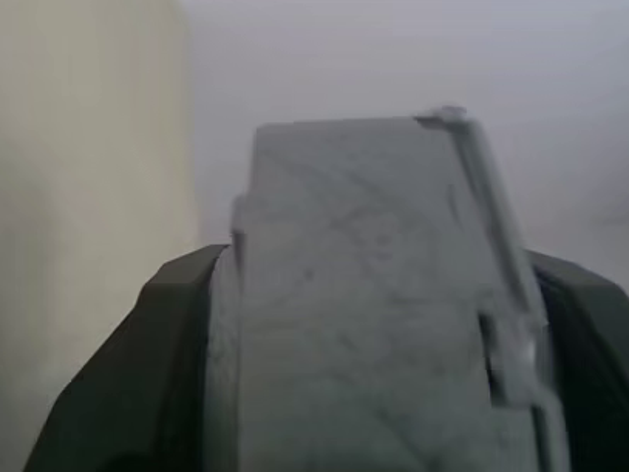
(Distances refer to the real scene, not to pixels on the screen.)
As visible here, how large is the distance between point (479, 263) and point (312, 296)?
21mm

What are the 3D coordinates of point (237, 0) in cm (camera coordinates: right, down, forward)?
(-11.3, -34.5, 86.3)

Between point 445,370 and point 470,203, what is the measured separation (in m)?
0.024

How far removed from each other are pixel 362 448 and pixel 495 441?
1.4 cm

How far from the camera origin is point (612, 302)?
7.3cm

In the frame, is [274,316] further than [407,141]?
No

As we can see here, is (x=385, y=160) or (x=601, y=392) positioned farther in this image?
(x=385, y=160)

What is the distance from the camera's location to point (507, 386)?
2.69 inches

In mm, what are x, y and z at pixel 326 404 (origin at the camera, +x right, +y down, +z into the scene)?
(1, 18, 65)

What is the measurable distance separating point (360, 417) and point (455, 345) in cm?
1.4

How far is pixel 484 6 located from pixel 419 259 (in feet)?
2.944

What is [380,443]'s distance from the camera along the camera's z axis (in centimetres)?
6.3

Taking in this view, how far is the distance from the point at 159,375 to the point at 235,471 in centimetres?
1.3

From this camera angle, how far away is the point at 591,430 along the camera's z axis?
6.7 cm

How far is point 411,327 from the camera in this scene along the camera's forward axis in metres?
0.070

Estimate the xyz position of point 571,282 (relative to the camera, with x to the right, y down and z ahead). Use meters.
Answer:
(0.032, 0.006, 0.077)

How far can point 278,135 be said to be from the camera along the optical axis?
95 mm

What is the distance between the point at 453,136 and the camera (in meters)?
0.092

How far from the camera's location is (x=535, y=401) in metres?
0.069

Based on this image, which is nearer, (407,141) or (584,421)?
(584,421)

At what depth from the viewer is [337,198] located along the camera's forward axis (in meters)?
0.083
